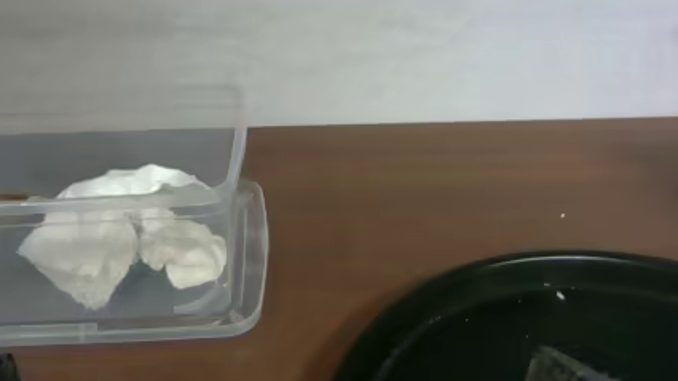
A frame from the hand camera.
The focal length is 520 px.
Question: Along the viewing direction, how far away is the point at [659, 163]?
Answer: 554 millimetres

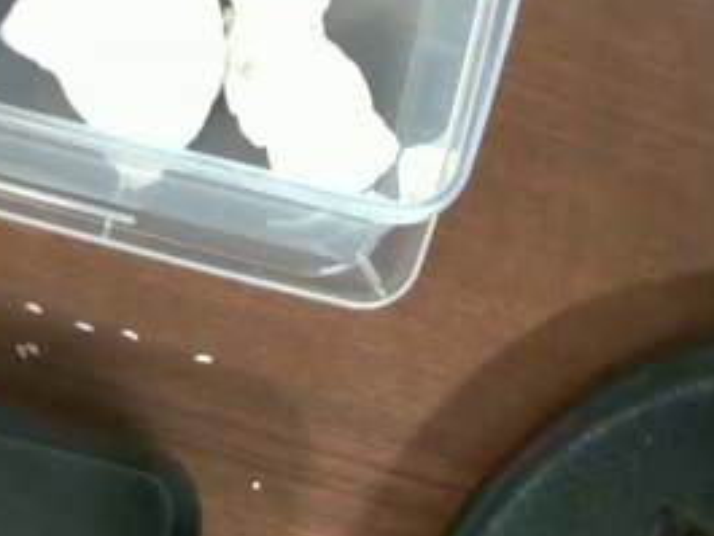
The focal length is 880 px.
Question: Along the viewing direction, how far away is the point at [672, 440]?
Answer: 344 millimetres

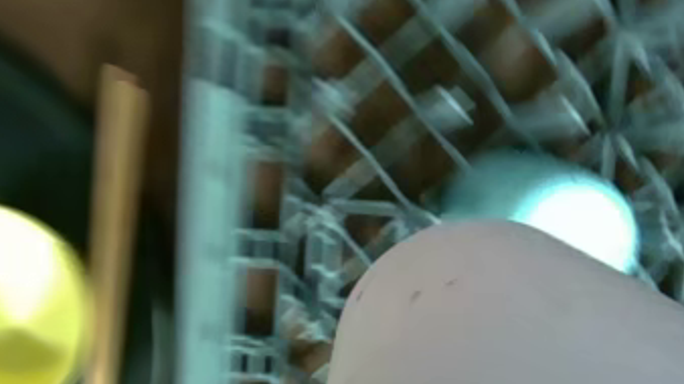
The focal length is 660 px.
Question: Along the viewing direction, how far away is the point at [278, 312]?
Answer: 374 millimetres

